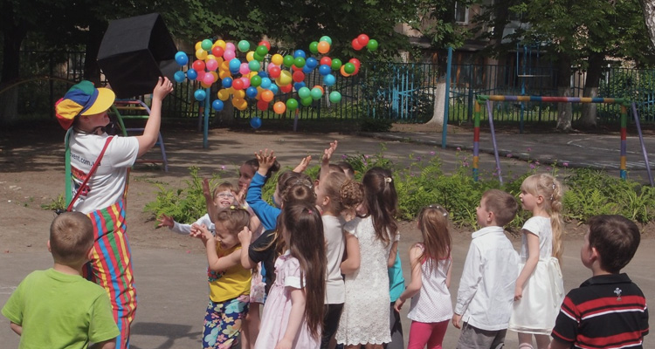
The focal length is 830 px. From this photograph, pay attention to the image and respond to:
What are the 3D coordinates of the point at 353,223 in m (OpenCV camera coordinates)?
(0.15, 0.28, 4.79)

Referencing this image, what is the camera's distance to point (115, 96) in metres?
4.77

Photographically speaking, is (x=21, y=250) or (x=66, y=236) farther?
(x=21, y=250)

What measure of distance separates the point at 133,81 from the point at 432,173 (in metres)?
7.44

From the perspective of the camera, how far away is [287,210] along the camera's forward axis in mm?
4070

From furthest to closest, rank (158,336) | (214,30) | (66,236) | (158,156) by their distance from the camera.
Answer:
1. (214,30)
2. (158,156)
3. (158,336)
4. (66,236)

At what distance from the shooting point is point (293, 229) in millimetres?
4035

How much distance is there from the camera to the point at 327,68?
7.91 metres

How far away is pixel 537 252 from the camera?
515 centimetres

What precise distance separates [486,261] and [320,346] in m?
1.08

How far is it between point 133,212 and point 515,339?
5780mm

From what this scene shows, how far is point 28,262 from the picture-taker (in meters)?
8.07

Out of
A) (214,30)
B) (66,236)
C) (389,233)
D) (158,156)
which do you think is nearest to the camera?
(66,236)

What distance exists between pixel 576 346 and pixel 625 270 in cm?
566

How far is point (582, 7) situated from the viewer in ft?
79.9

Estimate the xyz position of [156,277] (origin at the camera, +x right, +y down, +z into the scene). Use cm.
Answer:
(-159, 96, 772)

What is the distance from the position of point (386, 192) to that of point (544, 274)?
1174 millimetres

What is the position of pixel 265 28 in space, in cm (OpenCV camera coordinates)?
(-169, -395, 2241)

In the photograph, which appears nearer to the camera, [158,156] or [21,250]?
[21,250]

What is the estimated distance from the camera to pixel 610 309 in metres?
3.34

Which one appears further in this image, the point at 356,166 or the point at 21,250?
the point at 356,166

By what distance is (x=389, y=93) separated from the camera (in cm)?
2975

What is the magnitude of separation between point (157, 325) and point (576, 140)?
63.2ft
